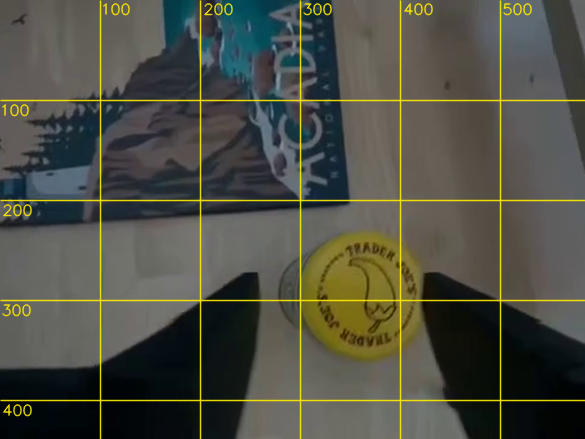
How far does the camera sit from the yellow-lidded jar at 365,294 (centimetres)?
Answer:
14.2 cm
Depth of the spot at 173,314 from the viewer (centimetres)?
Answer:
23.7 cm
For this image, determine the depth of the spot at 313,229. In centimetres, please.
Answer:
25.7 cm
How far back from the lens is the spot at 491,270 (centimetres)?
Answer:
26.7 cm
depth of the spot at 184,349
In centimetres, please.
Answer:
6.5 cm
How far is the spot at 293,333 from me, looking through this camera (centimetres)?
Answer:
24.3 cm
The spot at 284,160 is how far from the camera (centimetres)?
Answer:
25.6 cm
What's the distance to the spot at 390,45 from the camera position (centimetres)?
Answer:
29.0 cm
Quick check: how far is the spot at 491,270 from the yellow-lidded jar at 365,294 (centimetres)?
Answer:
16.8 cm
